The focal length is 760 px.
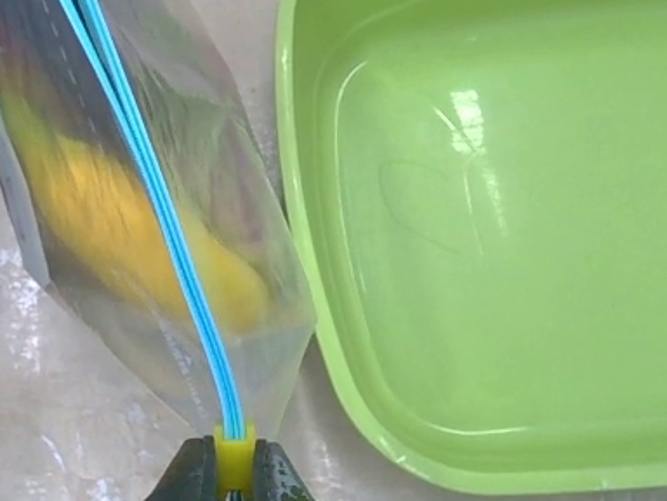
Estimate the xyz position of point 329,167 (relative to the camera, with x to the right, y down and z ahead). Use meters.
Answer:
(-0.004, -0.045, 0.412)

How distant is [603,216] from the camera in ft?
1.36

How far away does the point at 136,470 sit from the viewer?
0.36 metres

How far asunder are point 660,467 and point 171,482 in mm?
240

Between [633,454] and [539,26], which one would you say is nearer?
[633,454]

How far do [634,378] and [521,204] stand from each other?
0.10m

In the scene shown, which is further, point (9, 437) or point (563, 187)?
point (563, 187)

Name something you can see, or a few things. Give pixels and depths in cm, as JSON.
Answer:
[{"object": "small yellow slider", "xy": [237, 465], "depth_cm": 13.3}]

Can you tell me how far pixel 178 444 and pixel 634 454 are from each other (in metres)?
0.22

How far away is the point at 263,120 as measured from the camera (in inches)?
16.69

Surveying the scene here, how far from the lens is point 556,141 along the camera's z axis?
0.43m

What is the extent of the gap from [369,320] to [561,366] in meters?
0.10

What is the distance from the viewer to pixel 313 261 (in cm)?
31.2

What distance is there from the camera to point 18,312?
0.38 metres

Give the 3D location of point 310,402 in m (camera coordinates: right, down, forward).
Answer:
(-0.013, 0.075, 0.372)

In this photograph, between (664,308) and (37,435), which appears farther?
(664,308)

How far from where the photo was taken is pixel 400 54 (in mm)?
438

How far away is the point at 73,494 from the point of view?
352 mm
